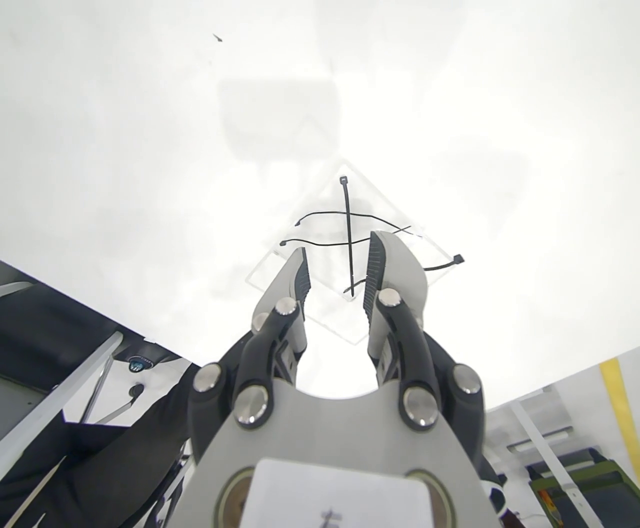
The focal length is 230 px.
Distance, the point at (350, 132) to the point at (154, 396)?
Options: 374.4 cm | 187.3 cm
187.3 cm
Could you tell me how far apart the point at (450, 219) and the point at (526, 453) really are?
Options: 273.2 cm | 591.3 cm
273.2 cm
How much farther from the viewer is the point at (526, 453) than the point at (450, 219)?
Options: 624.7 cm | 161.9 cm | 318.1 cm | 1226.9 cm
161.9 cm
